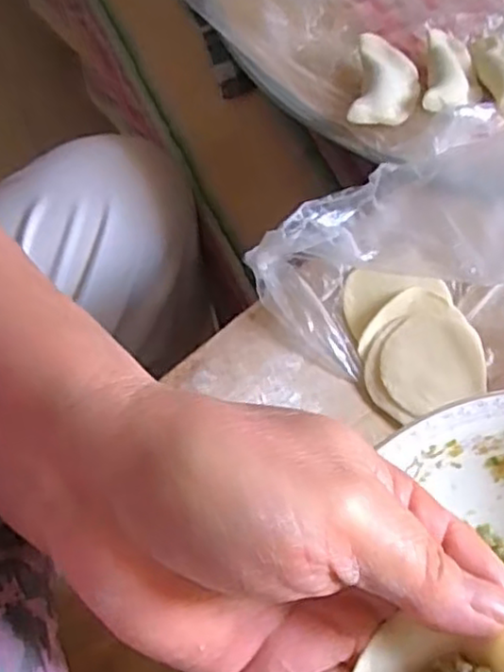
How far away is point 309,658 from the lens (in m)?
0.17

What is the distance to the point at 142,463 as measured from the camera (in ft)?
0.50

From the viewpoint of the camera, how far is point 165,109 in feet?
1.79

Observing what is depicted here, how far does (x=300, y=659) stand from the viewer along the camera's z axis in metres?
0.17

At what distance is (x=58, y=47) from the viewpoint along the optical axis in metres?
1.62

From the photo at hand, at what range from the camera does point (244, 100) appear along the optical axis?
510mm

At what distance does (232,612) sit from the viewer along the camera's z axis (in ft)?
0.56

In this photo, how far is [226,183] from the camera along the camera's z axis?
564mm

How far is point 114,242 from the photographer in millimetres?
466
